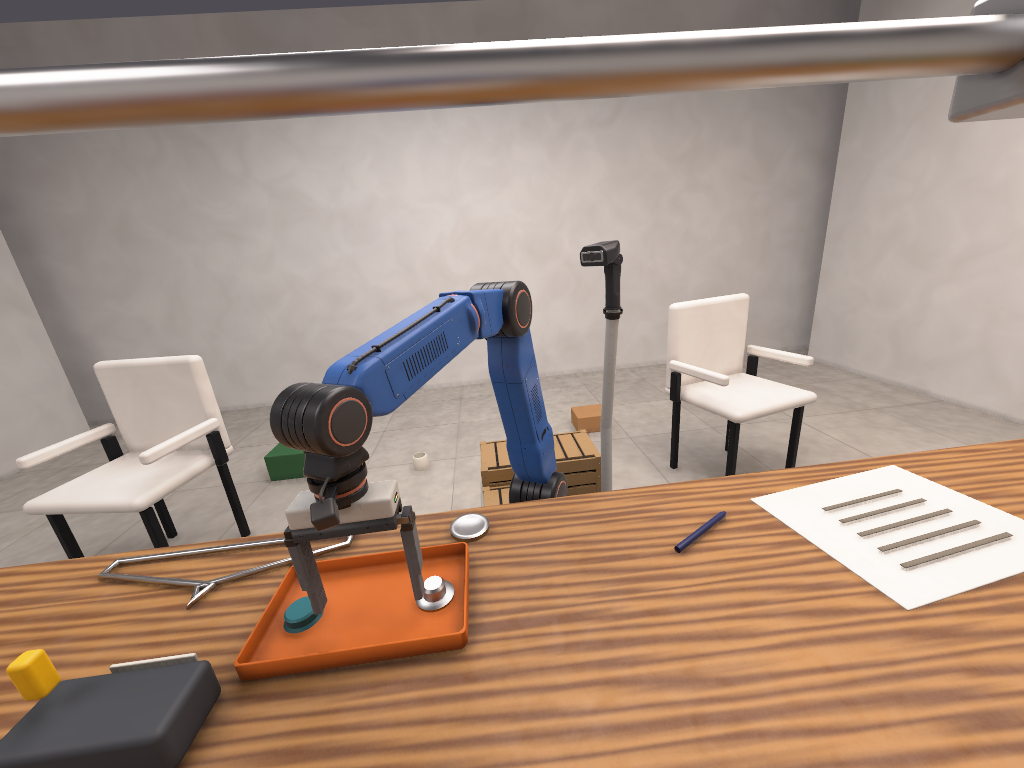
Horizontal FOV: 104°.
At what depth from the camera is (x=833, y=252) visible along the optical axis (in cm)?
365.4

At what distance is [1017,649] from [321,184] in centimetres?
435.1

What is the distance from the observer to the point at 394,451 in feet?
9.353

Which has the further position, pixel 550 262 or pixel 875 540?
pixel 550 262

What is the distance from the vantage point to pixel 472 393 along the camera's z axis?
3.927 meters

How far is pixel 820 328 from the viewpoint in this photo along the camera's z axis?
3.883m

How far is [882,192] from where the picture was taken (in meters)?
3.167

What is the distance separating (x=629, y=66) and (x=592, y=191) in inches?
157.40

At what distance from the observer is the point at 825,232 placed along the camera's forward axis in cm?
406.8

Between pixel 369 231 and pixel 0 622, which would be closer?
pixel 0 622

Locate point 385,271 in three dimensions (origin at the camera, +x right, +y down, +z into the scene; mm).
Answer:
(-1207, -1073, 3794)

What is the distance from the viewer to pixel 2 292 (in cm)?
307.3

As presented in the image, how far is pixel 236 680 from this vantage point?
0.520 meters

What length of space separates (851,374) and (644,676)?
13.878 ft

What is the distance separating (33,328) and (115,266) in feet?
2.517

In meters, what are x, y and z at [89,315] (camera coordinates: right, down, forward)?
(-3.904, -0.633, 3.674)

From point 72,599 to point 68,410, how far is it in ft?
13.686

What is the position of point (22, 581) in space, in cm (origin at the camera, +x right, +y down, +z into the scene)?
(-90.6, 36.6, 73.6)

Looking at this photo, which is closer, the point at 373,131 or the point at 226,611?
the point at 226,611

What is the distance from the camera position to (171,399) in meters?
1.823

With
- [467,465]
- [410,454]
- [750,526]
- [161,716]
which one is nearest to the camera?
[161,716]

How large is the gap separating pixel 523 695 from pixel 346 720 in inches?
8.18

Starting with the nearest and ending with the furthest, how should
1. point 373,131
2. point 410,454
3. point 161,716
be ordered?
point 161,716
point 410,454
point 373,131
